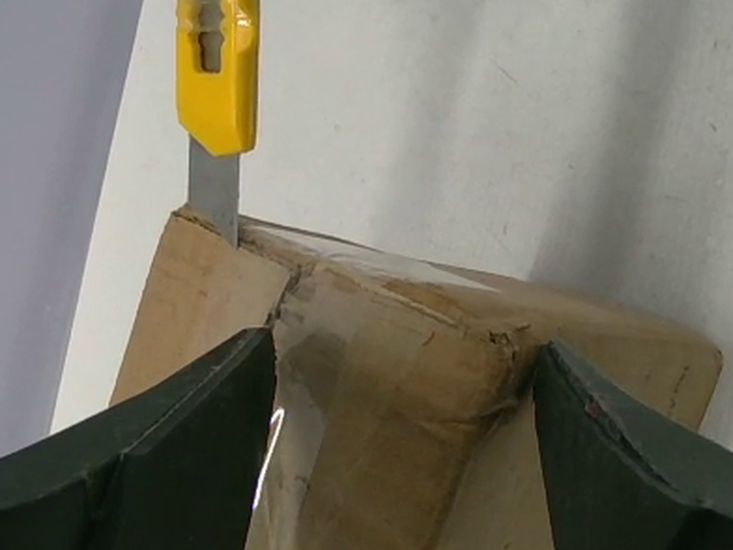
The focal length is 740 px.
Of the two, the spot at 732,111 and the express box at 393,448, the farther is the spot at 732,111.
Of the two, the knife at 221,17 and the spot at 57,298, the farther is the spot at 57,298.
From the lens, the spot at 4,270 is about 58.0 cm away.
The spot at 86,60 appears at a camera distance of 58.3 cm.
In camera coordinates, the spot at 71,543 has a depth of 7.1 cm.
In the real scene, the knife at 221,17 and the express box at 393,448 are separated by 9.7 cm, point to point.
